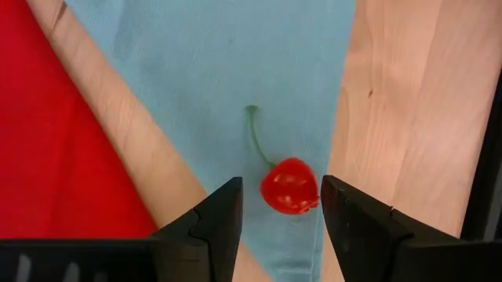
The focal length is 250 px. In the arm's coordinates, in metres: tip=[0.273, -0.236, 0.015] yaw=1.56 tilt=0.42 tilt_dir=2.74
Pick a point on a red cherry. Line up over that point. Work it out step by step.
Red cherry: pixel (288, 187)
Spot straight below the gripper: (276, 187)
Offset right in the image ≈ 0.003 m
Offset up in the image ≈ 0.001 m
Image right, in the arm's axes = (cos(yaw), sin(yaw)) = (cos(1.56), sin(1.56)) = (0.011, 1.000)
Image up, in the arm's axes = (-sin(yaw), cos(yaw)) = (-1.000, 0.011)
Move = offset right × image right + offset up × image up = 0.003 × (0.011, 1.000) + 0.001 × (-1.000, 0.011) = (-0.001, 0.003) m
New position = tip + move = (0.273, -0.236) + (-0.001, 0.003) = (0.272, -0.233) m
Distance to move = √((-0.001)² + 0.003²) = 0.003 m
Lined up before moving (within 0.02 m)? 0.003 < 0.02, so yes
